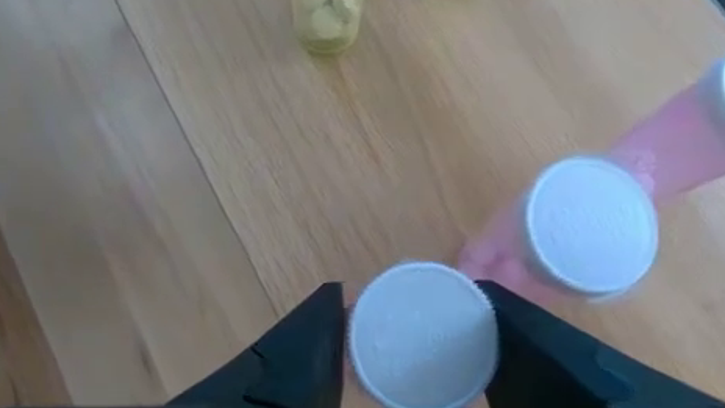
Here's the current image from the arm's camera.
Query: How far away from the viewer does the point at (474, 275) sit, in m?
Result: ~0.148 m.
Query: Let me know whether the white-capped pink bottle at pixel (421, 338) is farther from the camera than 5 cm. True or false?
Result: True.
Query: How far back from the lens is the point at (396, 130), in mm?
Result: ~162 mm.
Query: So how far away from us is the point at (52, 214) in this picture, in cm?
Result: ~28.8 cm.
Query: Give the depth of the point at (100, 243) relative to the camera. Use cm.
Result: ~28.6 cm.
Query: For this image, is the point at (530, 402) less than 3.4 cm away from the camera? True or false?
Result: False.
